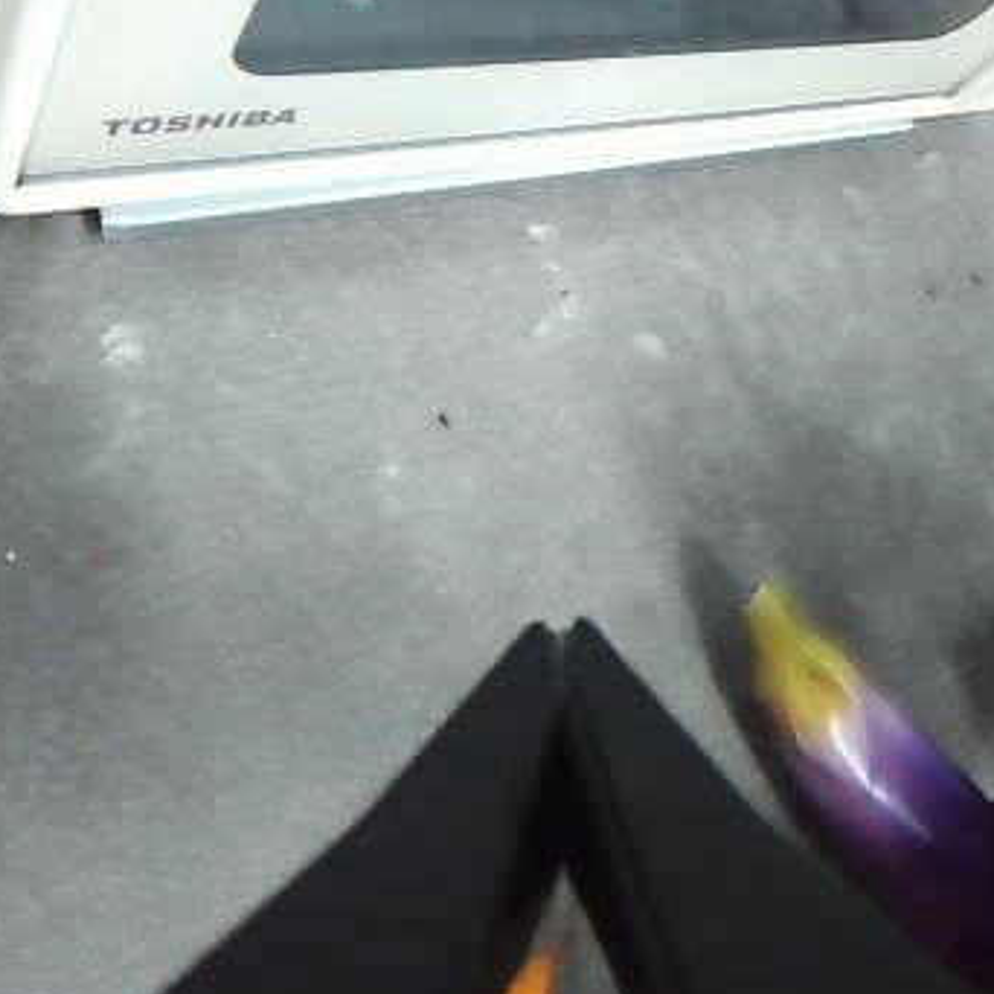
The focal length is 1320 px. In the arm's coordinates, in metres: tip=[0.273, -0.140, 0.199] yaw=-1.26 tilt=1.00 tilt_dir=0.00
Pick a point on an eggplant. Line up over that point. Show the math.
Eggplant: pixel (902, 789)
Going straight down, the gripper lands at: (179, 939)
Error right in the picture: about 0.158 m
Error up in the picture: about 0.038 m
Picture right, in the arm's axes = (cos(yaw), sin(yaw)) = (cos(-1.26), sin(-1.26)) = (0.306, -0.952)
Picture up, in the arm's axes = (-sin(yaw), cos(yaw)) = (0.952, 0.306)
Move = error right * picture right + error up * picture up = 0.158 * (0.306, -0.952) + 0.038 * (0.952, 0.306) = (0.085, -0.139) m
Goal = tip + move = (0.273, -0.140) + (0.085, -0.139) = (0.358, -0.279) m
Distance to move = sqrt(0.085^2 + (-0.139)^2) = 0.163 m
Lined up already (within 0.02 m)? 0.163 >= 0.02, so no
